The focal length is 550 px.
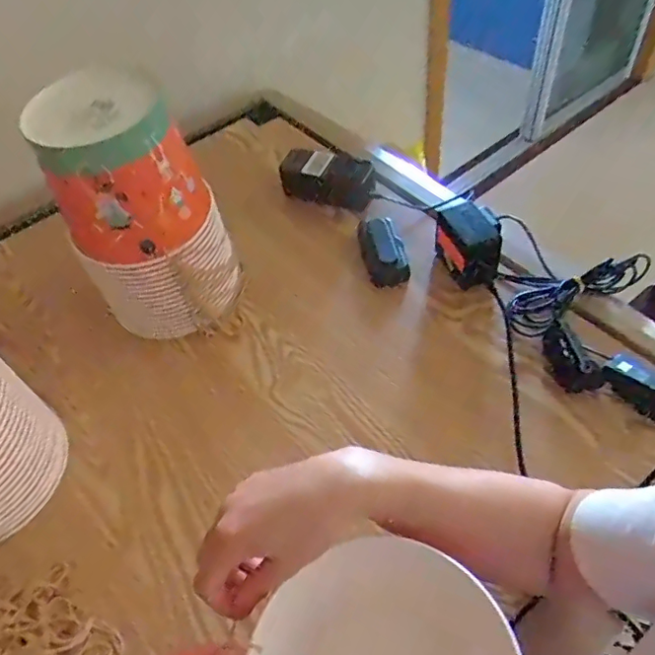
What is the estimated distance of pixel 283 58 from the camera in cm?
114.7

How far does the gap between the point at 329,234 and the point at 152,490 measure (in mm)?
408

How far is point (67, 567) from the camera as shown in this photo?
0.496m

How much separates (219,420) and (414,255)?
1.021 ft

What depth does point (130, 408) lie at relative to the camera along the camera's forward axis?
60.7 centimetres

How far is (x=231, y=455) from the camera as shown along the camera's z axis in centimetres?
56.2

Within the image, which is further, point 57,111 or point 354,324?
point 354,324

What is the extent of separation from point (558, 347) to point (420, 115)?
107.6 cm

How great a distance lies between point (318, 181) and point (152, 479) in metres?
0.446

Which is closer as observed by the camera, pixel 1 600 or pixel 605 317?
pixel 1 600

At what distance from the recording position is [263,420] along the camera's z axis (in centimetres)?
58.1

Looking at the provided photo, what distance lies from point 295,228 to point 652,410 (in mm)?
493

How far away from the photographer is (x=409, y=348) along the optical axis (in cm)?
62.2

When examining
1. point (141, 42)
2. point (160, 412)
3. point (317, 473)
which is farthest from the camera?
point (141, 42)

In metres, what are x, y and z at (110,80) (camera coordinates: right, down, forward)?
(-0.204, -0.233, 0.518)

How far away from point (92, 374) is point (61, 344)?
0.217ft

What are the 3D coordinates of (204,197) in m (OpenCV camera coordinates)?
(-0.132, -0.140, 0.592)

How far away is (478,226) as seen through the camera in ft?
2.027

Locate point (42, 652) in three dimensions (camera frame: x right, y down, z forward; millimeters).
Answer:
(-231, 264, 446)

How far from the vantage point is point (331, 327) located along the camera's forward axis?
0.649 meters

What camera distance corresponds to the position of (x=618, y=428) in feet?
1.738

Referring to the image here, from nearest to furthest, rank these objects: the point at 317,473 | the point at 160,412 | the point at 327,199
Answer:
the point at 317,473 < the point at 160,412 < the point at 327,199

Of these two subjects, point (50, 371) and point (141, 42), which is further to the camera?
point (141, 42)
